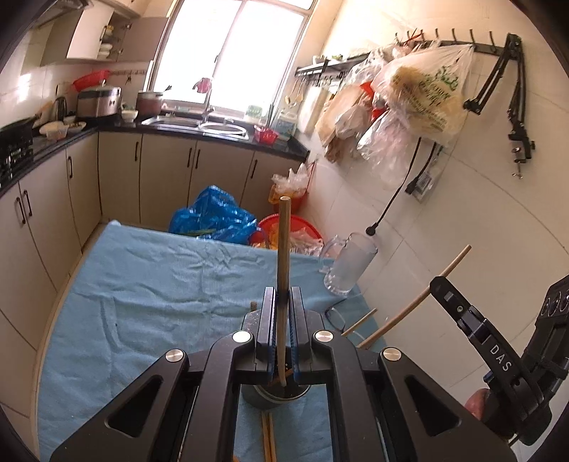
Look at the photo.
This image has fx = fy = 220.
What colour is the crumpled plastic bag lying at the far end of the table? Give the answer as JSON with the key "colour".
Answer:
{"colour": "blue"}
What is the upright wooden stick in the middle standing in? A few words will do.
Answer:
a dark, round container
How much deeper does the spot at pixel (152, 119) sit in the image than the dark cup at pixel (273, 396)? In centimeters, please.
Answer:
99.1 cm.
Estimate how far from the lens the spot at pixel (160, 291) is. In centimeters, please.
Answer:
37.1 cm.
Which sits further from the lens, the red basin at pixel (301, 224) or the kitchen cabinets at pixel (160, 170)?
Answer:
The kitchen cabinets.
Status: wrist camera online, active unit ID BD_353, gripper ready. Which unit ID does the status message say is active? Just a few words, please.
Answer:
BD_353
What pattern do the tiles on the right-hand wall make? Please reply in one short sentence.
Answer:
The pale wall tiles form a grid of straight lines.
